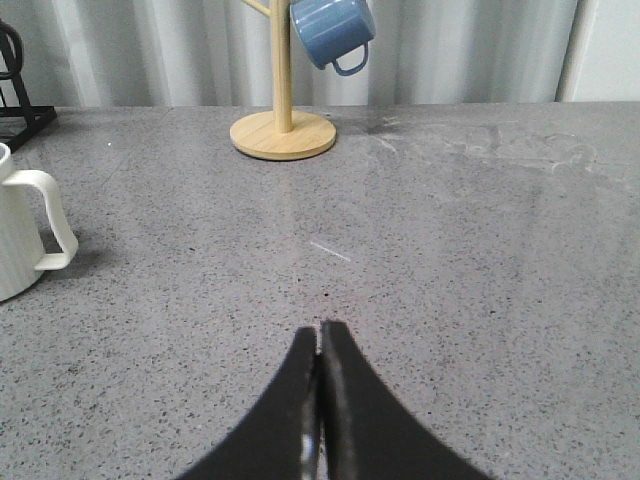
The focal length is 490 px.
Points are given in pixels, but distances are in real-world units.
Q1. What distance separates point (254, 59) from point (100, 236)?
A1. 14.4 inches.

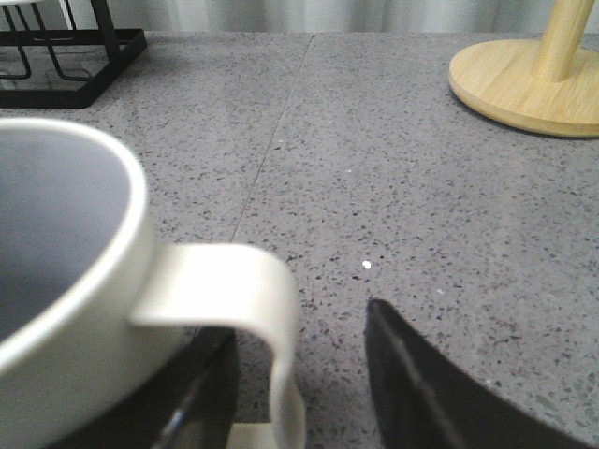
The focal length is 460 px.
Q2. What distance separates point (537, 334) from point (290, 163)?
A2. 5.9 inches.

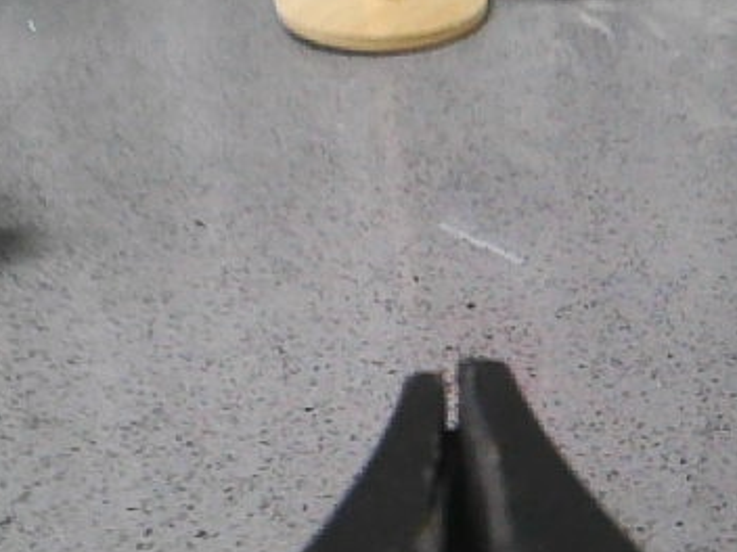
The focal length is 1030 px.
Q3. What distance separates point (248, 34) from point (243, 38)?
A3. 0.3 inches.

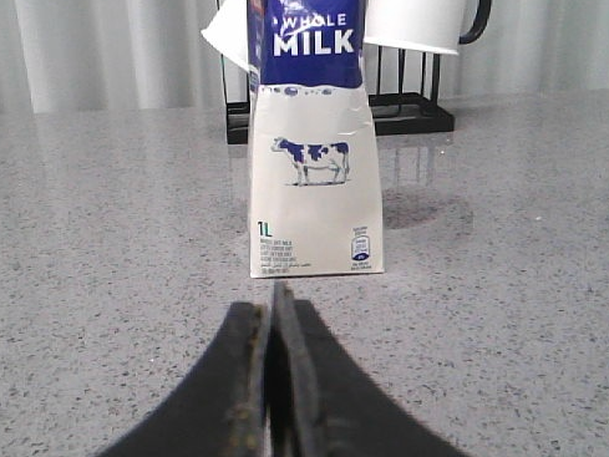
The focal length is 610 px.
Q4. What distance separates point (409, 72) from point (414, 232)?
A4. 17.4 inches.

